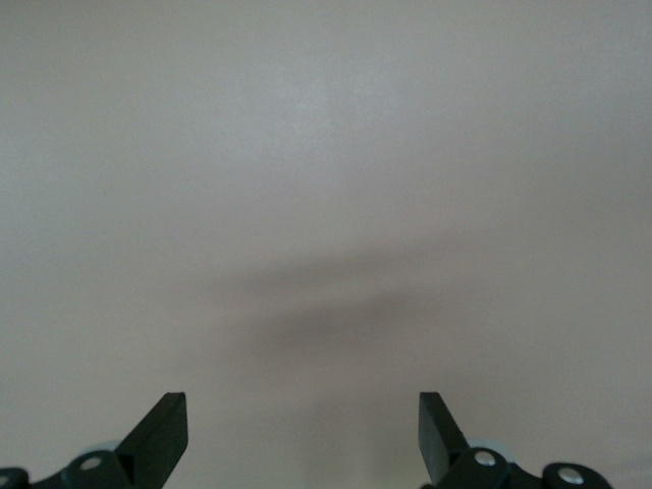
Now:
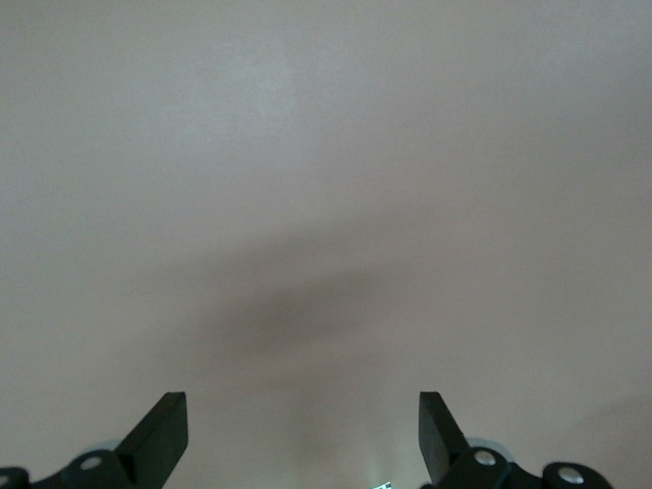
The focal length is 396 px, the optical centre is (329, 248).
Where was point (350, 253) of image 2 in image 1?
[372, 269]
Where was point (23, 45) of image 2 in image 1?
[95, 62]
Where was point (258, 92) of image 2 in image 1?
[295, 111]
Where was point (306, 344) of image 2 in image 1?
[322, 355]
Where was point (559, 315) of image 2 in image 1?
[586, 352]
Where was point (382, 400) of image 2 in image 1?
[394, 420]
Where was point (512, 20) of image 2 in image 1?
[550, 52]
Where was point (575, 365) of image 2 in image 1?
[602, 407]
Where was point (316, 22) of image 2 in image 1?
[354, 49]
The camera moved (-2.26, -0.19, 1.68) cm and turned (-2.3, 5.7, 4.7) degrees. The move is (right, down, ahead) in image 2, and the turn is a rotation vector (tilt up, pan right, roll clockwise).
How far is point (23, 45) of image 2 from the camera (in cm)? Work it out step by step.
In image 1: (95, 62)
Lens distortion: small
Without the rotation = (95, 62) rotated by (2.3, -5.7, -4.7) degrees = (16, 52)
Disparity in x = 16 − 23 = -7 px, too small to triangulate
Depth ≈ 43.9 cm
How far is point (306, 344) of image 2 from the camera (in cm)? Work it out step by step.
In image 1: (322, 355)
Lens distortion: small
Without the rotation = (322, 355) rotated by (2.3, -5.7, -4.7) degrees = (291, 340)
Disparity in x = 291 − 306 = -15 px
Pixels from centre = 291 − 329 = -38 px
Depth = (focal length × move right − pixels from centre × move ahead) ÷ disparity = (396 × (-2.26) − (-38) × 1.68) ÷ (-15) = (-894.96 − (-63.84)) ÷ (-15) = -831.12 ÷ (-15) = 55.4 cm
